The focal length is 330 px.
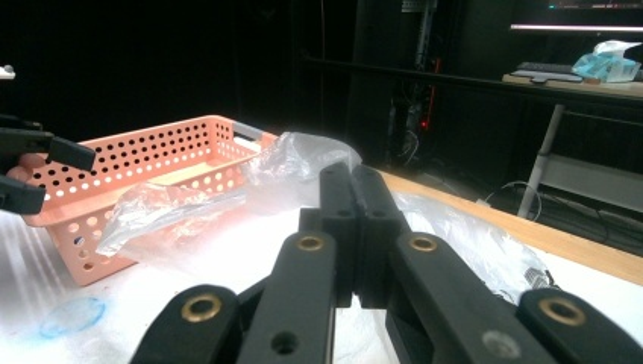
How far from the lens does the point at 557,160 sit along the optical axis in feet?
4.602

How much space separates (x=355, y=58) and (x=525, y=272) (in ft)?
4.035

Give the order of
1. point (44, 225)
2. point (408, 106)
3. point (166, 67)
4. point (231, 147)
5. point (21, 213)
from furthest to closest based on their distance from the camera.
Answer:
point (408, 106)
point (166, 67)
point (231, 147)
point (44, 225)
point (21, 213)

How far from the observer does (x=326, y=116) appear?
154.6 cm

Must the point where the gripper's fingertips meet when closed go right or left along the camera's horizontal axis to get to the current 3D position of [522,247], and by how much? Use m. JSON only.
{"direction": "right", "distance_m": 0.185}

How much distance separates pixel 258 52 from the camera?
4.744 ft

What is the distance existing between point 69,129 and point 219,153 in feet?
2.506

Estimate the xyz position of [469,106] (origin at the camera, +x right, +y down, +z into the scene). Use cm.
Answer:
(80.7, -41.1, 177.3)

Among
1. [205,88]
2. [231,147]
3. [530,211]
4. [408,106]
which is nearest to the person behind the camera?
[231,147]

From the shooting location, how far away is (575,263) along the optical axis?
14.20 inches

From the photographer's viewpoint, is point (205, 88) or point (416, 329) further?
point (205, 88)

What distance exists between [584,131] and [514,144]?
0.275 metres

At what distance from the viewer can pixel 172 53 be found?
120.8 centimetres

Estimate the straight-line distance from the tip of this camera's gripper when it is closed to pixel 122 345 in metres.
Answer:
0.259

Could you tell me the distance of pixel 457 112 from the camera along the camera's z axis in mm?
1847

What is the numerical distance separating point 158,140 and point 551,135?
149.4 cm

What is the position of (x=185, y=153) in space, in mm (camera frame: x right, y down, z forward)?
(-228, -49, 557)

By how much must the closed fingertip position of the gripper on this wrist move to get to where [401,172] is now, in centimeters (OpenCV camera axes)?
(46.3, -7.1, 180.7)

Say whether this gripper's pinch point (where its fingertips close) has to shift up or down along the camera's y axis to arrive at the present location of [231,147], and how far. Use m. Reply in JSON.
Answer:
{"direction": "up", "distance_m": 0.068}

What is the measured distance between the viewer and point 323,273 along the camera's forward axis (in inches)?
2.47

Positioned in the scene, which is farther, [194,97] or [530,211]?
[530,211]

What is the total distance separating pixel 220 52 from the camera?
1368 mm

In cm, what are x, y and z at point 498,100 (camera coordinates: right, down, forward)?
(88.6, -40.8, 162.7)

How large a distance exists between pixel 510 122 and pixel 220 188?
1611 mm

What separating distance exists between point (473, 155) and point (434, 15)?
80.7 centimetres

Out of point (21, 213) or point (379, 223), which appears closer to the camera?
point (379, 223)

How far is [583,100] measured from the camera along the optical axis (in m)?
0.847
